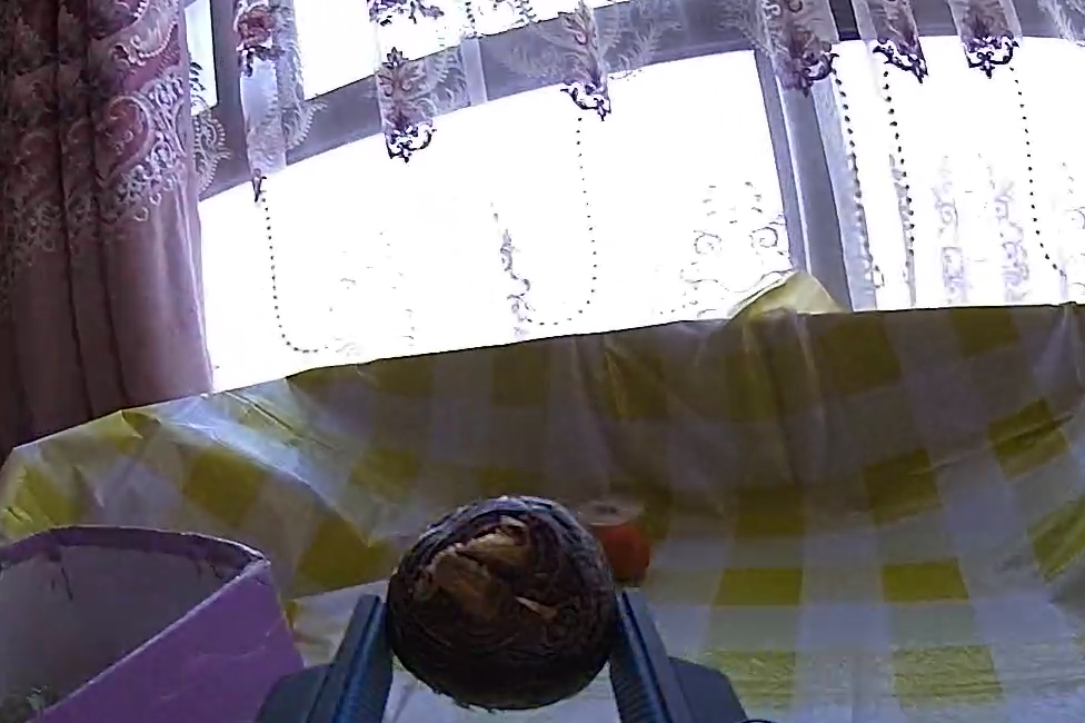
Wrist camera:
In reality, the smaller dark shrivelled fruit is 4 cm wide.
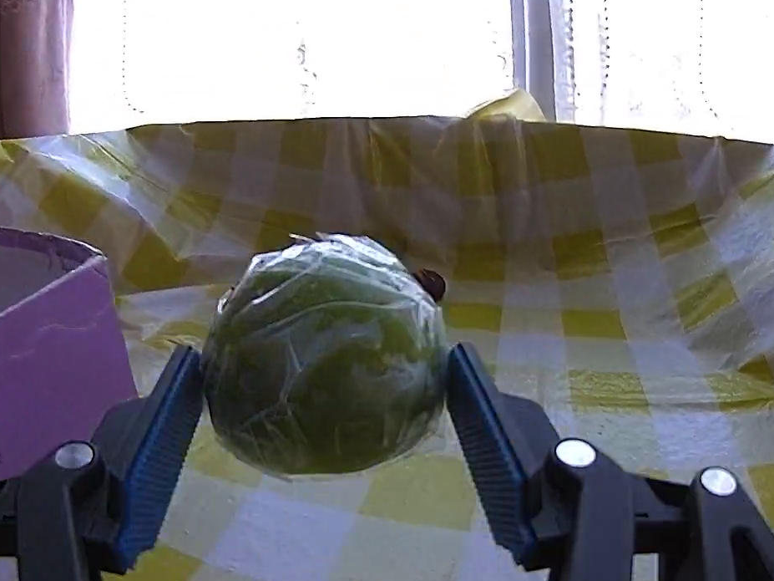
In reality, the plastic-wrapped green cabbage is 5 cm wide.
